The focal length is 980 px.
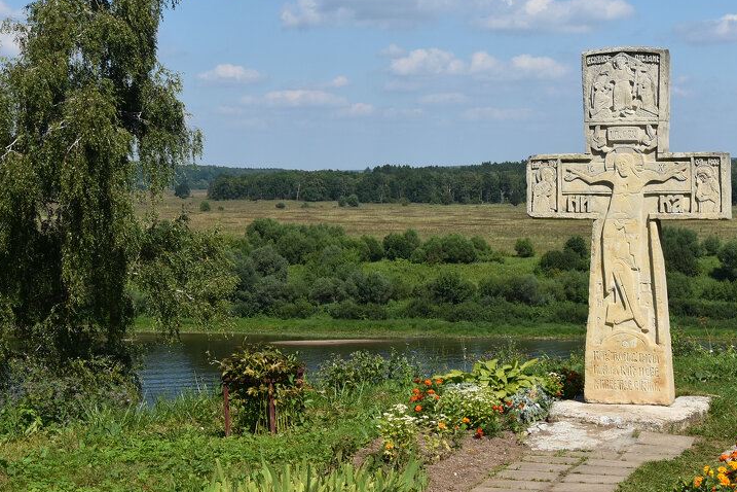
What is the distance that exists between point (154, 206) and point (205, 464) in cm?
946

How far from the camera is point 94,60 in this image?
1626 cm

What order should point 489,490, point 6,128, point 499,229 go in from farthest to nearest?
point 499,229 → point 6,128 → point 489,490

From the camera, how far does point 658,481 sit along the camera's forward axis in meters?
7.26

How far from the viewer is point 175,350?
108ft

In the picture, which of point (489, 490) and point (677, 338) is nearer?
point (489, 490)

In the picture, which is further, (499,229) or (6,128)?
(499,229)

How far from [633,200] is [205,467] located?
4.77 metres

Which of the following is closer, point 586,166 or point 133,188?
point 586,166

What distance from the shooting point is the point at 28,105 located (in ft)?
50.0

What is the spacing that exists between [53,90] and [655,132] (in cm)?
969

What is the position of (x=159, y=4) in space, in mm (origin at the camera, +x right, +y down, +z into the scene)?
(-3673, -4255, 17309)

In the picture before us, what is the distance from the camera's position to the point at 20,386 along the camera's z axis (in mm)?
14838

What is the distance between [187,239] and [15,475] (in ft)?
29.8

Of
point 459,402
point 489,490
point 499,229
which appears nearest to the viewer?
point 489,490

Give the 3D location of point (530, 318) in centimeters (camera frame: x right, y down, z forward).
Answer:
(734, 326, 4406)

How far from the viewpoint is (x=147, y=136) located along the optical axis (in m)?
17.0

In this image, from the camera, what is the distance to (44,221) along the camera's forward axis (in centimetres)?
1601

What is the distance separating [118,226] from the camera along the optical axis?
15390mm

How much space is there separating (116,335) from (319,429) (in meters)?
8.27

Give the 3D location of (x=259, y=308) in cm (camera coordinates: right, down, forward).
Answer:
(-484, 275, 4444)

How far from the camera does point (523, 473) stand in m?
7.70

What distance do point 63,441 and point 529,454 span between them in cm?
467
